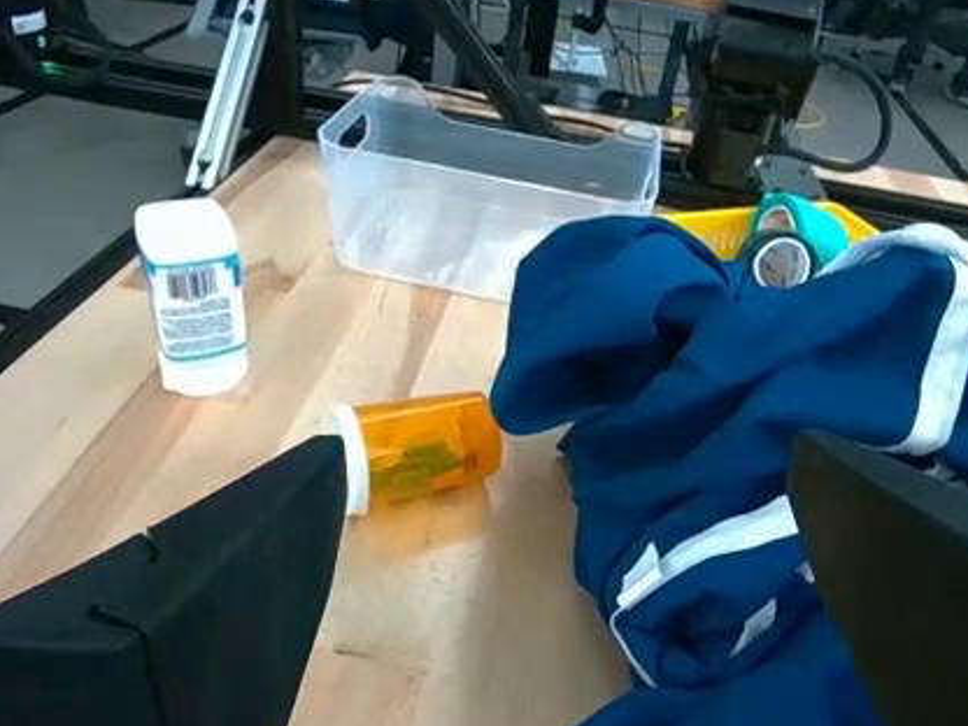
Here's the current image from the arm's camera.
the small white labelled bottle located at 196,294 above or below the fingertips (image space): above
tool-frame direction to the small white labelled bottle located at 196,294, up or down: down
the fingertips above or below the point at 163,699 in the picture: above
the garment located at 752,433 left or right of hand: right
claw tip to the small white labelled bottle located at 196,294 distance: 26.2 centimetres
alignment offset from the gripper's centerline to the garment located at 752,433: right: 5.5 centimetres; down: 4.1 centimetres
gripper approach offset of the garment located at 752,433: 9.3 centimetres
